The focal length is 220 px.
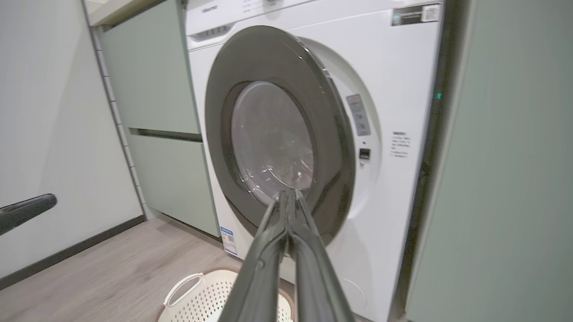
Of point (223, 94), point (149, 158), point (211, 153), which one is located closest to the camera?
point (223, 94)

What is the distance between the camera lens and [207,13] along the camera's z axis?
21.28 inches

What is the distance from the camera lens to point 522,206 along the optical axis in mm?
329

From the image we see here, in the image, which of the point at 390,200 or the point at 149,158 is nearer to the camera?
the point at 390,200

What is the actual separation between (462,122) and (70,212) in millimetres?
1352

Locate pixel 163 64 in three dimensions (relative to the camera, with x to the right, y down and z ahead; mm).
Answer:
(-393, -312, 688)

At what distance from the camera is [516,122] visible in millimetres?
304

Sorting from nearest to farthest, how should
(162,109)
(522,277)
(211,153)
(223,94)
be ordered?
1. (522,277)
2. (223,94)
3. (211,153)
4. (162,109)

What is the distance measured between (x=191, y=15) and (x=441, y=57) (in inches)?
23.55

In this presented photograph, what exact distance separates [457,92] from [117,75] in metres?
1.118

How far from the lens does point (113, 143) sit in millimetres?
980

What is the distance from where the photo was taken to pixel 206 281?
0.587 m

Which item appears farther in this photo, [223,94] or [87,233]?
[87,233]

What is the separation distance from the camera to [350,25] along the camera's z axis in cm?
37.5

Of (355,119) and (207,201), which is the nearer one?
(355,119)

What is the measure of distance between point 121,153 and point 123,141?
5.7 centimetres

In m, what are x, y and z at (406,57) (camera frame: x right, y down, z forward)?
(0.194, -0.167, 0.346)

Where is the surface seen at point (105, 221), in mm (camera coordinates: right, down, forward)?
(-858, 288, 1010)

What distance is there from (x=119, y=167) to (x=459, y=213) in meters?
1.276

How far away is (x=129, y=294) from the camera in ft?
2.344

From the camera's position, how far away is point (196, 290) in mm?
566

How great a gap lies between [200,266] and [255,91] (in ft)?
2.271

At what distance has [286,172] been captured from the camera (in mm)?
589
